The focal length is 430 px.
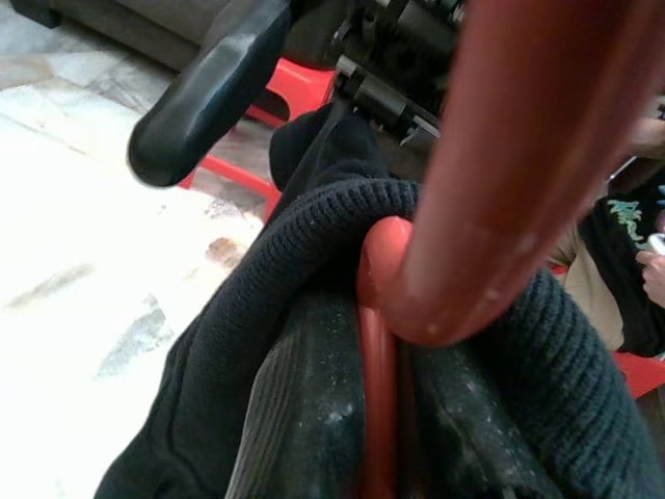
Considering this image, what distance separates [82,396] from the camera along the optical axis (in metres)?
0.761

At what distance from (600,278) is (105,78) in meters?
1.437

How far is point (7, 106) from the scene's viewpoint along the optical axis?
1079mm

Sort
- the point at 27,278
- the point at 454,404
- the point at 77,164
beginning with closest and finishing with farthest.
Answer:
1. the point at 454,404
2. the point at 27,278
3. the point at 77,164

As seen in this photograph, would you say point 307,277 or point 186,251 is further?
point 186,251

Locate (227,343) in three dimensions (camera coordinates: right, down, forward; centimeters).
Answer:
(-2.3, 1.9, 8.7)

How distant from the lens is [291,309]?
0.252 ft

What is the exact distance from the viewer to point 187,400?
3.98 inches

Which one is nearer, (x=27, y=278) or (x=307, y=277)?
(x=307, y=277)

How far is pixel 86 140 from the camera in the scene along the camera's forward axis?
1119 millimetres

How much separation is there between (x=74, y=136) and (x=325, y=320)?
1.293m

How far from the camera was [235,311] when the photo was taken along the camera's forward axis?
0.272 feet

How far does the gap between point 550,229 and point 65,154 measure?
125.8cm

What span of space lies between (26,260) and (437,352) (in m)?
1.035

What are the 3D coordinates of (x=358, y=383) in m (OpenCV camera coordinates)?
(0.003, 0.019, 0.061)

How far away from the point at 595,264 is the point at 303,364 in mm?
849

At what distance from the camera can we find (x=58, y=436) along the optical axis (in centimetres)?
71.2

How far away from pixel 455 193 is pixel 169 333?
927 mm

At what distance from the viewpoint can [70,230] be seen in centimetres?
94.9

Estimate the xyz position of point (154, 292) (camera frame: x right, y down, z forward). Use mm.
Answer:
(-408, 94, 939)

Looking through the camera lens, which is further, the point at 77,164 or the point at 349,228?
the point at 77,164

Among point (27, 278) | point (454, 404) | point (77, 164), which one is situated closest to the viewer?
point (454, 404)

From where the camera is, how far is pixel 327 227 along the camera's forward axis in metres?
0.074
